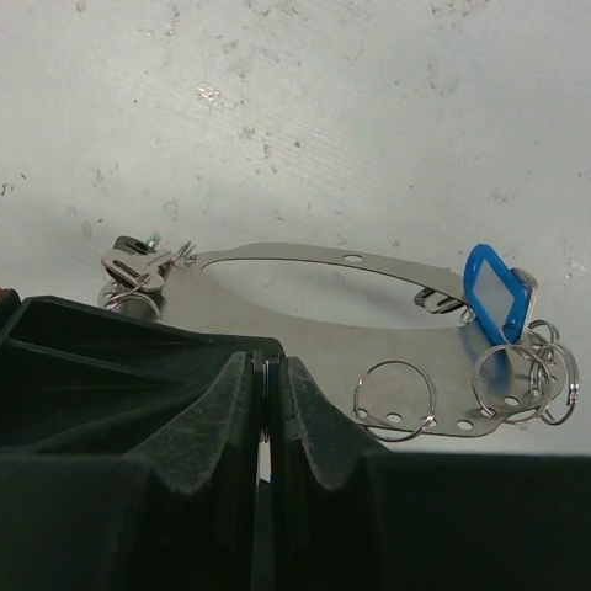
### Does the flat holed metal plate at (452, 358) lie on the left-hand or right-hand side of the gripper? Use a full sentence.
The flat holed metal plate at (452, 358) is positioned to the gripper's right.

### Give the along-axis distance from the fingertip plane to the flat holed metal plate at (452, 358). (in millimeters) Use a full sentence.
Only counting the approach direction, the flat holed metal plate at (452, 358) is forward of the fingertip plane by 21 millimeters.

